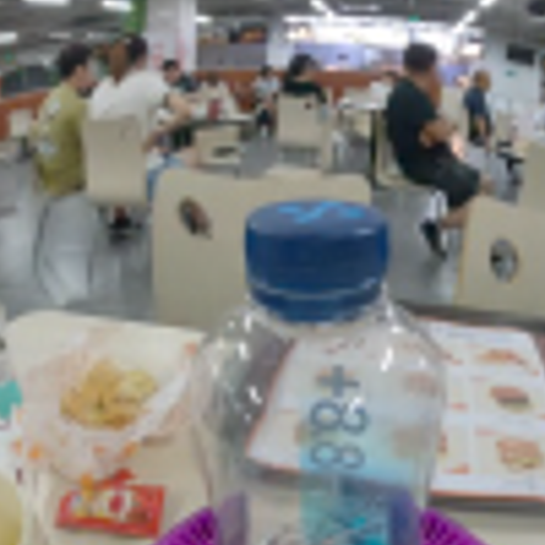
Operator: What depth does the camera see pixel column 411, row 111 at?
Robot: 246.3cm.
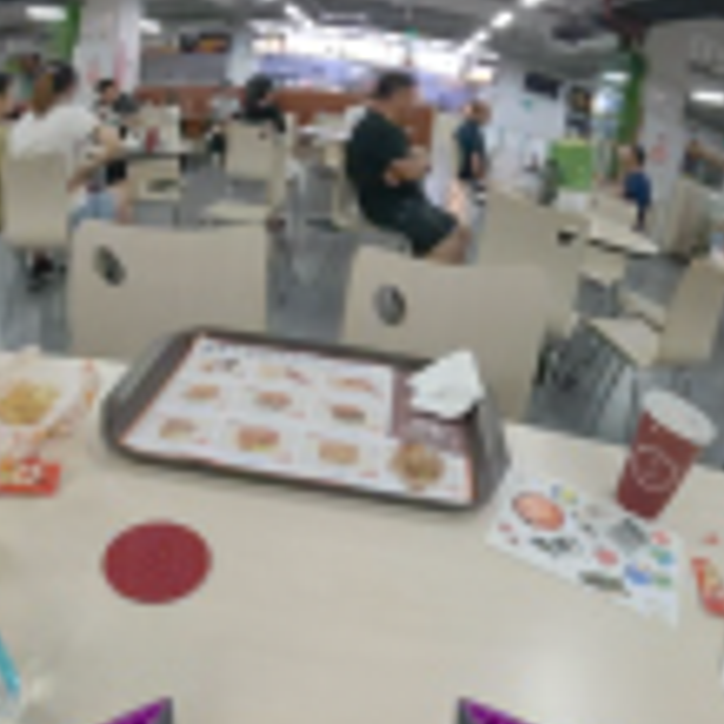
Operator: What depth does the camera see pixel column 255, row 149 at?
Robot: 358.6cm.
